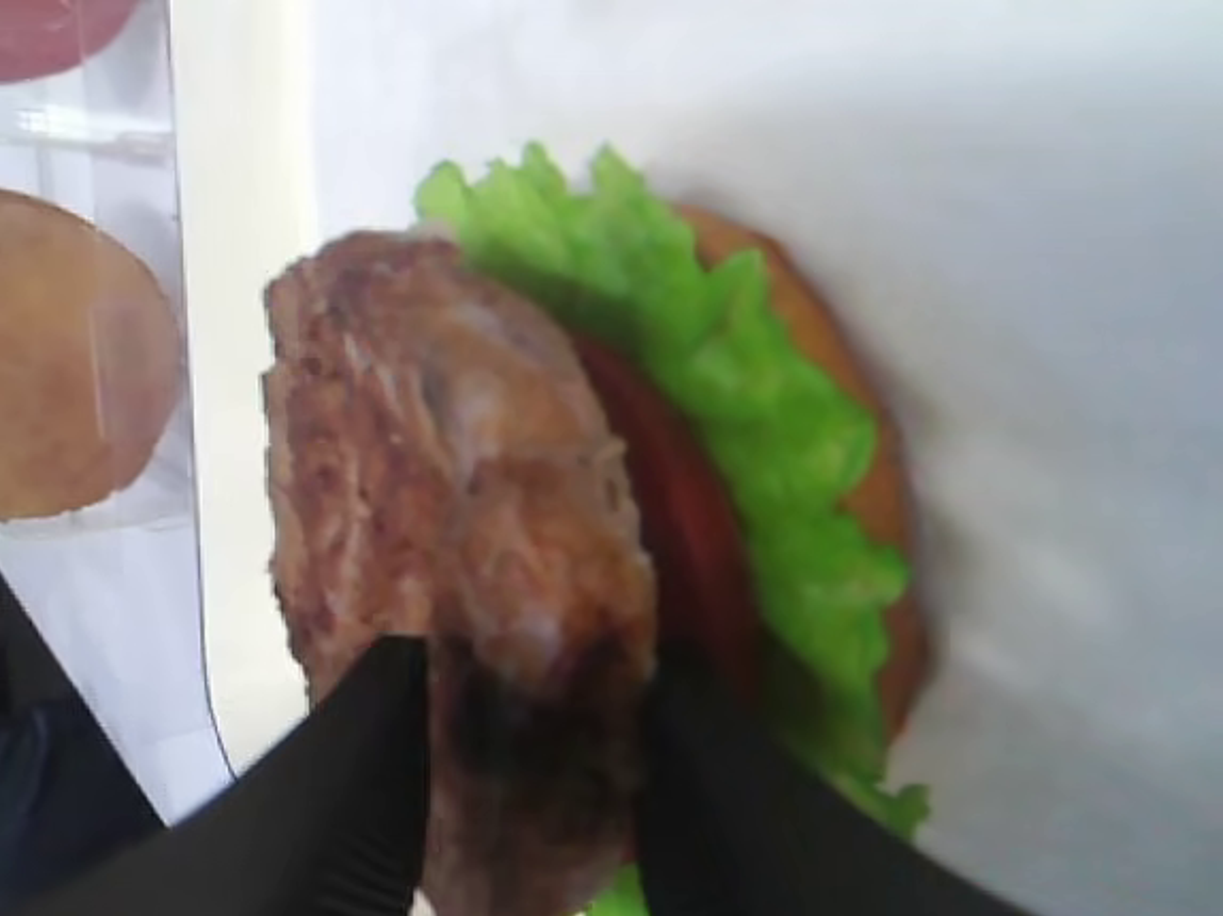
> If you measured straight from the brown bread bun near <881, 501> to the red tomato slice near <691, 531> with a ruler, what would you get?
2 centimeters
